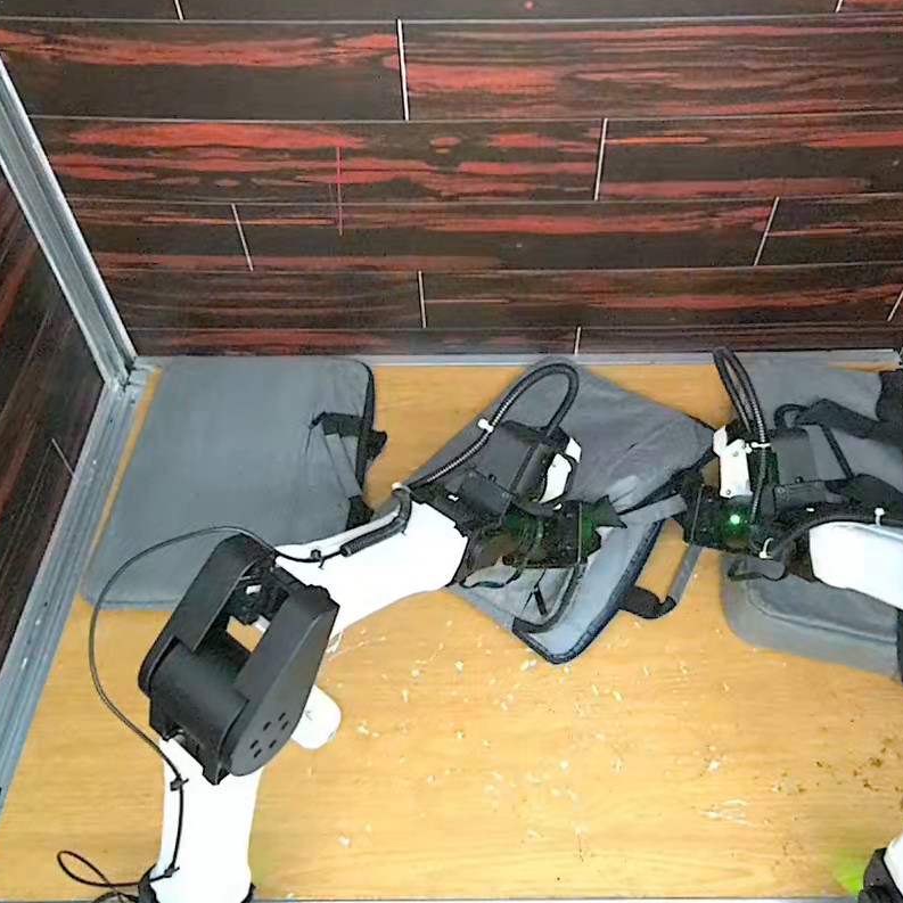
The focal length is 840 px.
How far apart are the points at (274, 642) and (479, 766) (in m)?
0.43
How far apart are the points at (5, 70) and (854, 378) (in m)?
1.09
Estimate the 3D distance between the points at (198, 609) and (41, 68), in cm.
69.7
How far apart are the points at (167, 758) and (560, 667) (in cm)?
47.2
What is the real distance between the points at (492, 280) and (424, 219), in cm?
13.9
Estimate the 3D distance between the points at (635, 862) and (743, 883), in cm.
10.1
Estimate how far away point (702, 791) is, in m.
0.84
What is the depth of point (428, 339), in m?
1.21
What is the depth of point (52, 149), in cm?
98.1
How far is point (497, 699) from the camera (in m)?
0.90
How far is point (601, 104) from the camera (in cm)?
92.8
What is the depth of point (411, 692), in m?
0.91
